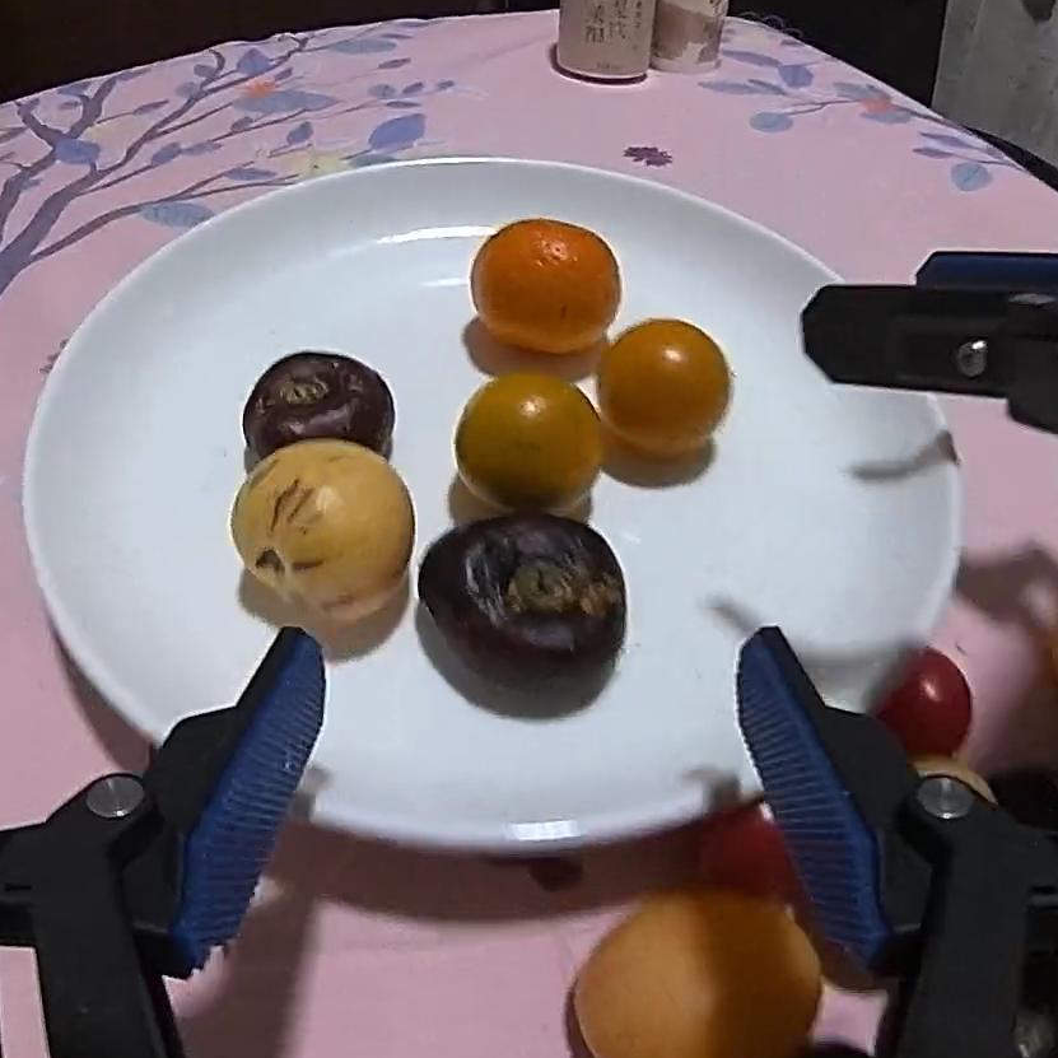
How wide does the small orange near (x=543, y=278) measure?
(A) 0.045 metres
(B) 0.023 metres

(A)

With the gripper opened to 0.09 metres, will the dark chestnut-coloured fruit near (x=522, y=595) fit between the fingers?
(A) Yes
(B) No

(A)

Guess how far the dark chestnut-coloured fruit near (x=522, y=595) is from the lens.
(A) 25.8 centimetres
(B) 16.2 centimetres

(B)

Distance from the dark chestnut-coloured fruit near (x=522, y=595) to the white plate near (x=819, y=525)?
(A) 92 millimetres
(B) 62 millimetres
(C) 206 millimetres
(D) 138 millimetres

(A)

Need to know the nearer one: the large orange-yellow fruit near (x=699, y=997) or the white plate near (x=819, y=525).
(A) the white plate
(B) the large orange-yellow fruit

(B)

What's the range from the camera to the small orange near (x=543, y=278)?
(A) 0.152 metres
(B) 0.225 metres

(B)

